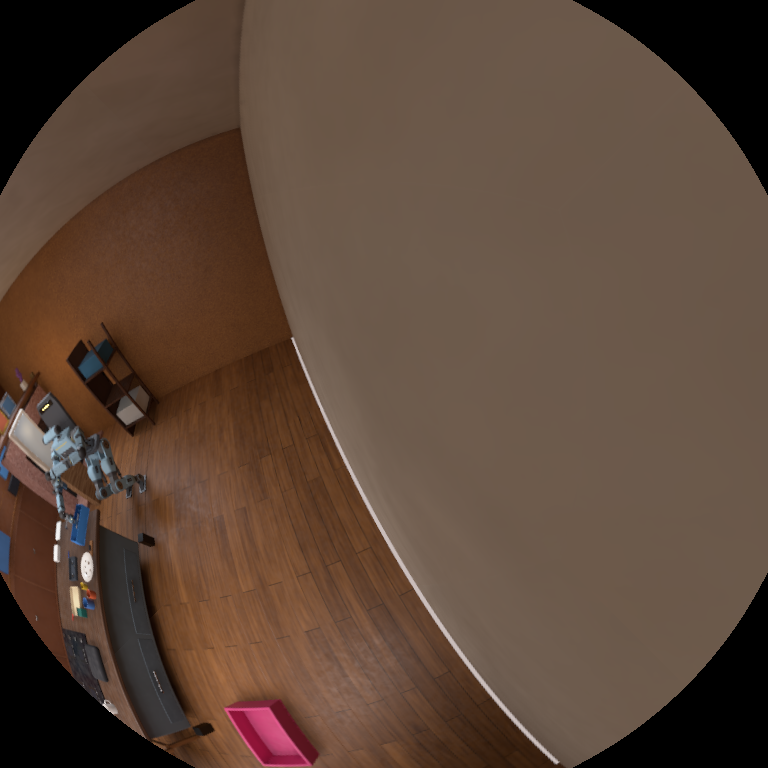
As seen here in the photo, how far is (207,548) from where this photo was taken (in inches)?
62.84

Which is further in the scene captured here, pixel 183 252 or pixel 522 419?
pixel 183 252

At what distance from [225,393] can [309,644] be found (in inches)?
115.60

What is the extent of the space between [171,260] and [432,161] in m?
3.462

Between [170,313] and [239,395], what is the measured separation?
1464mm

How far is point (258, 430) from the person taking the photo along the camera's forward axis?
98.40 inches

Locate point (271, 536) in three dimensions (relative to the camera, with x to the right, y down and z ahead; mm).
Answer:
(-934, 1266, 1739)

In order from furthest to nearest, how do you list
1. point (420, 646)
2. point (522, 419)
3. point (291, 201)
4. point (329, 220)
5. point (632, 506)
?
point (420, 646)
point (291, 201)
point (329, 220)
point (522, 419)
point (632, 506)

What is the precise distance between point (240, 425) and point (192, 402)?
1.070 m

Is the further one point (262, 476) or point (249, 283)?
point (249, 283)

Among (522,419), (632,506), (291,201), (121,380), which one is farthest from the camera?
(121,380)

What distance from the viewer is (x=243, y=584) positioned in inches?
55.87

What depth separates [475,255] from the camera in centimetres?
7.9

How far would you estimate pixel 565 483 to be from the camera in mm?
75

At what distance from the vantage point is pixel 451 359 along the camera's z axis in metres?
0.121

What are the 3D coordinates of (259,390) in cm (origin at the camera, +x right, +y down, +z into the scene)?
(-152.5, 8.0, 290.8)

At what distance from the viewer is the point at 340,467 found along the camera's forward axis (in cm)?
218.6

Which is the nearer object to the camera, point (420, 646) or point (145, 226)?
point (420, 646)

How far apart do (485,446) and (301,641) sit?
220.5 cm

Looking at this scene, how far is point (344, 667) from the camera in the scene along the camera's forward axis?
99.8 centimetres

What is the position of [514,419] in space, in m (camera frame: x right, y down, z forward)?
(0.052, 0.014, 0.094)

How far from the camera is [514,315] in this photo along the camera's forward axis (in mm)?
75

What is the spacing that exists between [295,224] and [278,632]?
2365 mm
